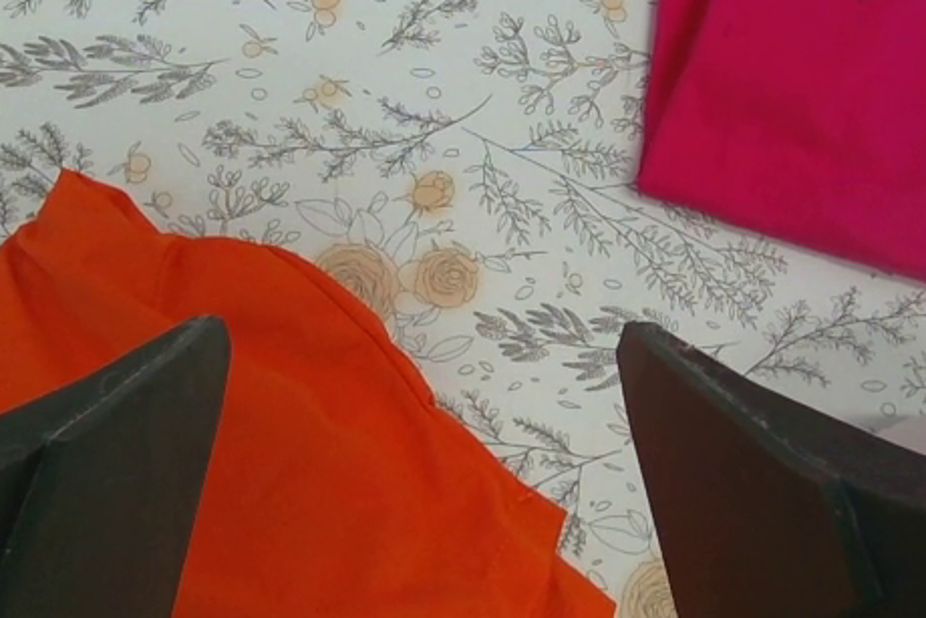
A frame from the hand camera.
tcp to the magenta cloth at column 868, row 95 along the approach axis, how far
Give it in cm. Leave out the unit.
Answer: 20.0
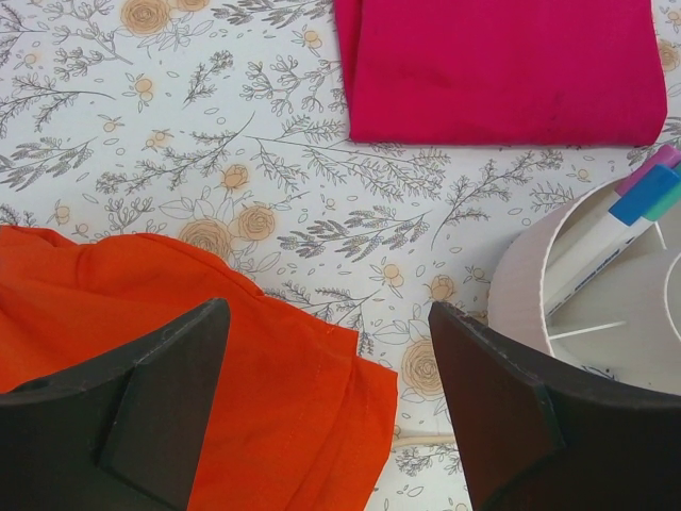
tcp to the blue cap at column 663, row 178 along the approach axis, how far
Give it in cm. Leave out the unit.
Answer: 7.3
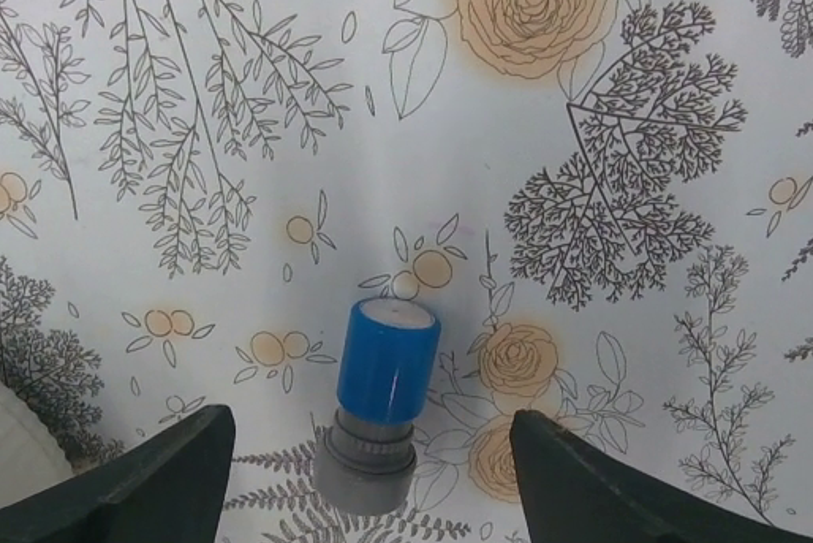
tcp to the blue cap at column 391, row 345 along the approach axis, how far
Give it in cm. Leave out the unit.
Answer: 3.0
